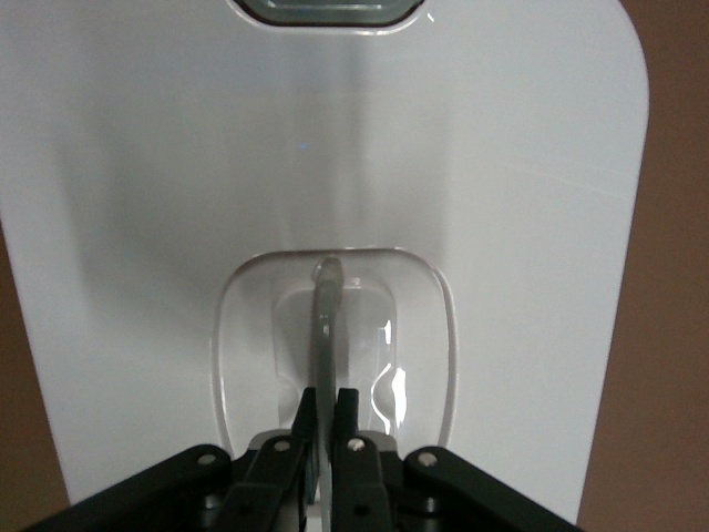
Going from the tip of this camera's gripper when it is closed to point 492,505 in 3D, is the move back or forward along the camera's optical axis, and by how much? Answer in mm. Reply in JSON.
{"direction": "back", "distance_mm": 72}

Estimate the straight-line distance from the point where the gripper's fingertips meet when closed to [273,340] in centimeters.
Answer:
4.7

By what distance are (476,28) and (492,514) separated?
0.16m

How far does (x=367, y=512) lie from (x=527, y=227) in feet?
0.49

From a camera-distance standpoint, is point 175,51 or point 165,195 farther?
point 165,195

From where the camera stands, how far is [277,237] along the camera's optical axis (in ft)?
0.59

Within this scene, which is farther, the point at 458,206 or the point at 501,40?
the point at 458,206

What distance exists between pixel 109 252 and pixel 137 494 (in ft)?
0.41

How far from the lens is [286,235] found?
0.18 metres

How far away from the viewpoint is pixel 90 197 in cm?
17.9

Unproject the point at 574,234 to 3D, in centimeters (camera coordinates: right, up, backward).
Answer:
(9.9, 1.7, -19.6)

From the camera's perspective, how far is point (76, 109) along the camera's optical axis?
16.5 centimetres

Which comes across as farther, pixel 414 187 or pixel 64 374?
pixel 64 374

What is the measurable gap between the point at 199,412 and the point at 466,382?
0.13 meters

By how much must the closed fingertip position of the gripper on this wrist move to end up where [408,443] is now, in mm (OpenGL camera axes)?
(35, -21, -43)

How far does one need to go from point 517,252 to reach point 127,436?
0.714 ft

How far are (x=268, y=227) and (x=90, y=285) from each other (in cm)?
9.0

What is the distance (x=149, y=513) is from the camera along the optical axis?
9.4cm

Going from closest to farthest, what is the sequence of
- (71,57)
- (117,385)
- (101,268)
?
1. (71,57)
2. (101,268)
3. (117,385)

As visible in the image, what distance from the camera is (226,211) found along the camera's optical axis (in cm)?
18.9

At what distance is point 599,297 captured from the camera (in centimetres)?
20.9

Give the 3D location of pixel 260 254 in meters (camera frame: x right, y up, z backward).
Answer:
(-0.041, 0.007, -0.181)

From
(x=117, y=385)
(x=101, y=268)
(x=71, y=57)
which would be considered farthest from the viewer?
(x=117, y=385)

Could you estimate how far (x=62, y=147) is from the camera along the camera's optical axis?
6.74 inches

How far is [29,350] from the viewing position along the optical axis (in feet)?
0.67

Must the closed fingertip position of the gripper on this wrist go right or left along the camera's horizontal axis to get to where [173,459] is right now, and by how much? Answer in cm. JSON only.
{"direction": "left", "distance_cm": 3.8}

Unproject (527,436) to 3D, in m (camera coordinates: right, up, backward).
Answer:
(0.093, -0.090, -0.233)
